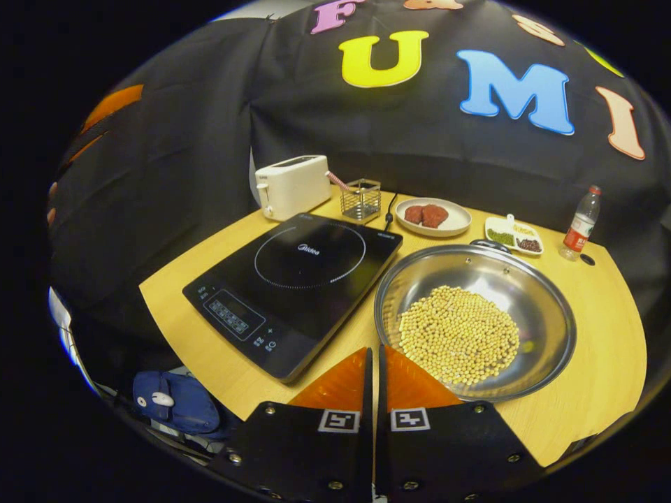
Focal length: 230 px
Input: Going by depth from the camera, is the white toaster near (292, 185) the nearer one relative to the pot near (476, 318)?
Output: no
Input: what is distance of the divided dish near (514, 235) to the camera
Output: 43.3 cm
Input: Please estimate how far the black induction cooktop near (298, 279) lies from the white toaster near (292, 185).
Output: 32.6 cm
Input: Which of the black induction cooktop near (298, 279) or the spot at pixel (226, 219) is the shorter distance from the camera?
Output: the black induction cooktop near (298, 279)
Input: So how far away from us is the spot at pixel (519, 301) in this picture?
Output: 24.3 cm
